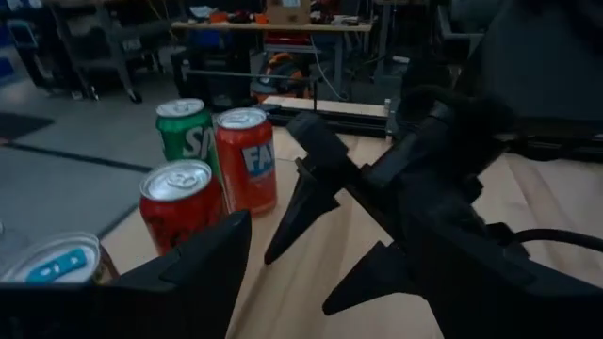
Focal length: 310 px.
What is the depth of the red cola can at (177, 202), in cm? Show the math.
Real size ≈ 6.1 cm
Edge pixels: (143, 219), (218, 182)
Size in the image = √((218 - 143)² + (219 - 182)²) = 84 px
Distance from the camera = focal length × real size / size in the image = 310 × 6.1 / 84 = 22.5 cm
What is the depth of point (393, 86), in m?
3.435
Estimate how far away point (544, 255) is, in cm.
37.8
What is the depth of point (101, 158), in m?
2.381
